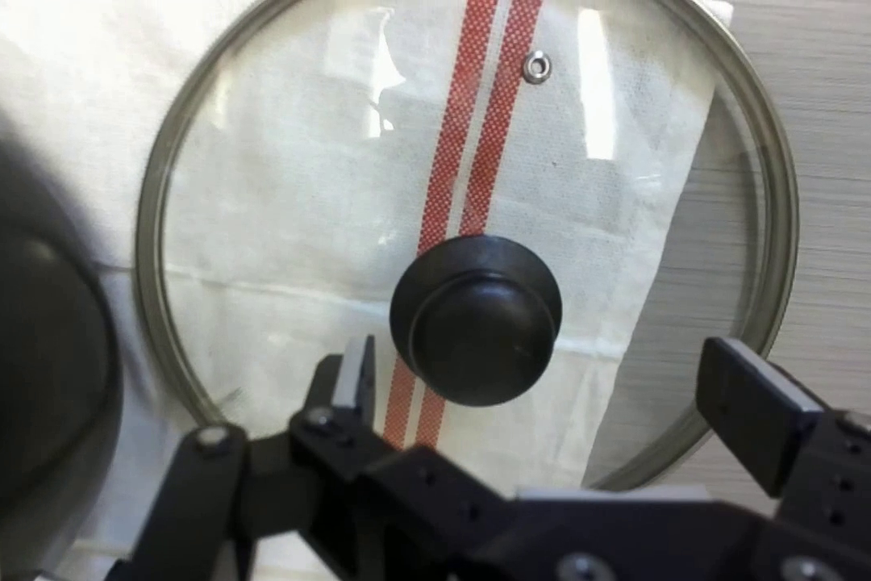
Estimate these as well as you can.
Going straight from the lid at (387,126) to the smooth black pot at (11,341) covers 0.135 m.
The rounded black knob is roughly 0.056 m across.
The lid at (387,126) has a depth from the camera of 0.215 m.
